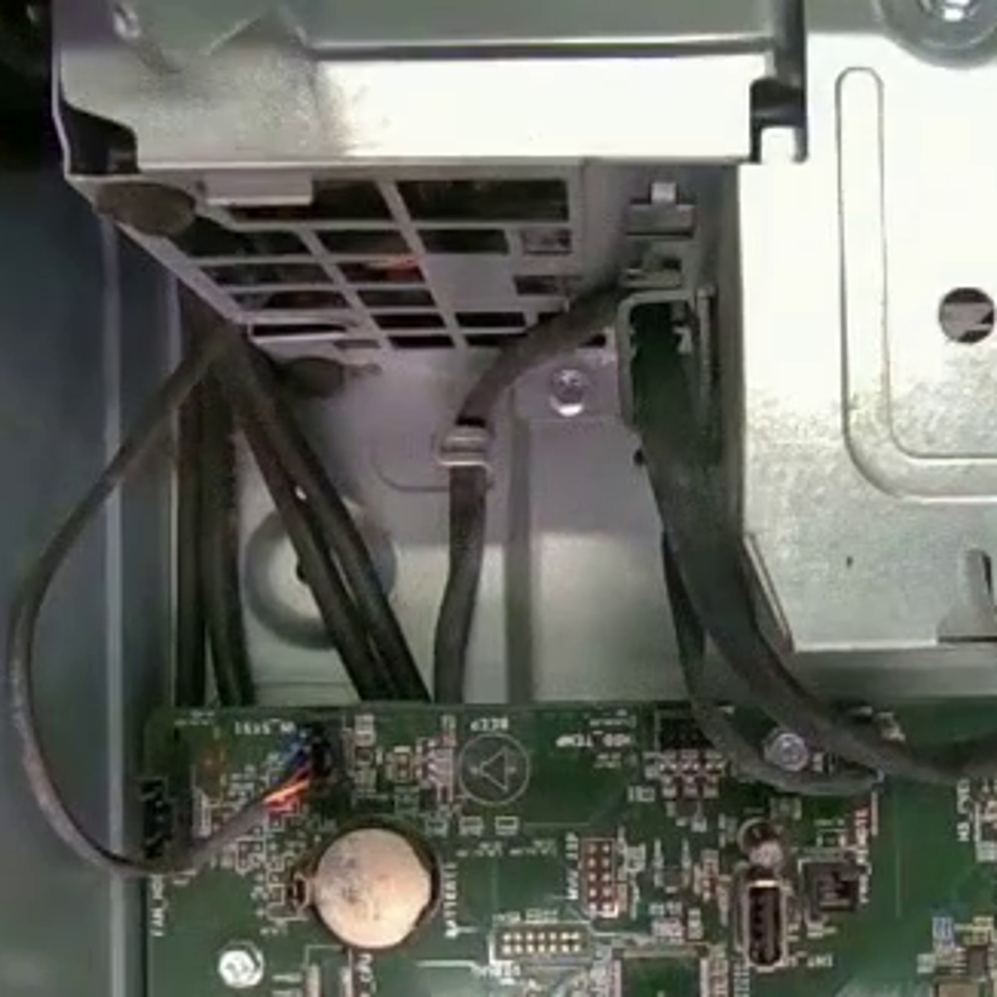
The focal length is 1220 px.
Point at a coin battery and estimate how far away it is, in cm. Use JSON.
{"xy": [374, 876], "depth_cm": 20.2}
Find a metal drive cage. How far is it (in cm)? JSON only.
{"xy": [967, 334], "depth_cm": 13.0}
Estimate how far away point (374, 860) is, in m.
0.20
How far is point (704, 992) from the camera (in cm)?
20.9
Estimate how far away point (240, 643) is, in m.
0.22
